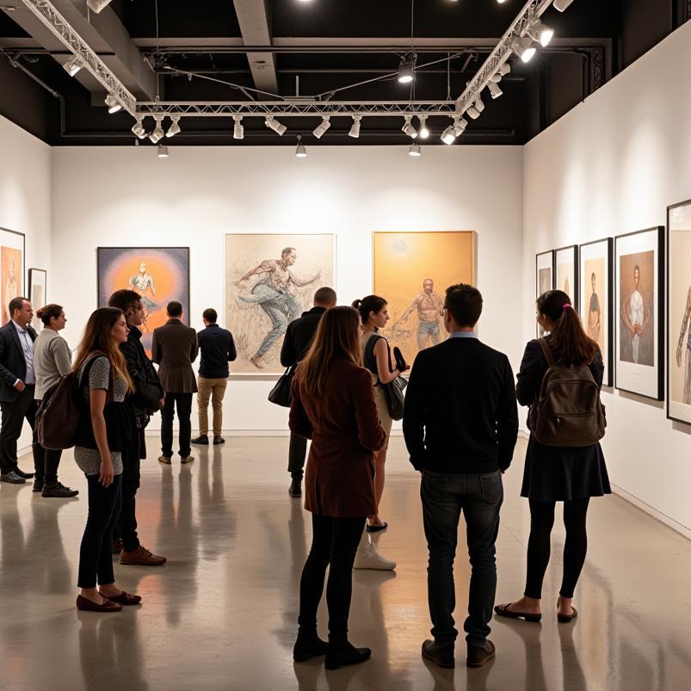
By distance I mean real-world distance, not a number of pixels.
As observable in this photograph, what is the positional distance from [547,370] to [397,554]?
7.28ft

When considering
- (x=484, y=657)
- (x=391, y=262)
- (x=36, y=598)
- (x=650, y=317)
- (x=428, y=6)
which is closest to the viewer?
(x=484, y=657)

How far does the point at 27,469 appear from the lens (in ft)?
33.5

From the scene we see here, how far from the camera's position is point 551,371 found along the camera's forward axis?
15.5 feet

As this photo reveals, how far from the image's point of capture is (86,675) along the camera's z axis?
14.0 feet

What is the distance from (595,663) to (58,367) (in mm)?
5430

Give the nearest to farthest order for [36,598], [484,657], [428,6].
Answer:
[484,657] < [36,598] < [428,6]

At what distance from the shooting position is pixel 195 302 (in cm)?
1300

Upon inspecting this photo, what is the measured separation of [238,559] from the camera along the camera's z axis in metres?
6.30

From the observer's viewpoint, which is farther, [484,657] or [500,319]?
[500,319]

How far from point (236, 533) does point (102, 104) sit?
25.4 ft

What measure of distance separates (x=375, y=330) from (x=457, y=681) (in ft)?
8.61

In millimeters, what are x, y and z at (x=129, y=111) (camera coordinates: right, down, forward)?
(-2431, -2635, 10791)

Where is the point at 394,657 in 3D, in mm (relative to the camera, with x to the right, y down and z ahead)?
(227, 1447, 4467)

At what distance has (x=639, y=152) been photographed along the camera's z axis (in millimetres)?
7976

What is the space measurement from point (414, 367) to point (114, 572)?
270cm

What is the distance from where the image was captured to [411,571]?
600cm

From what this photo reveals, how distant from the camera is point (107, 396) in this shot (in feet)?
16.2

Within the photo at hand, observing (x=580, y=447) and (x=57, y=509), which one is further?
(x=57, y=509)

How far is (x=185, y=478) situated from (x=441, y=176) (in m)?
5.78

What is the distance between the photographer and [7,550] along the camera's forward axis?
259 inches

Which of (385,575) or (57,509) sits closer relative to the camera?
(385,575)

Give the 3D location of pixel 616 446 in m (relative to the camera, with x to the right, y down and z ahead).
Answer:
(2.44, 0.91, 8.64)
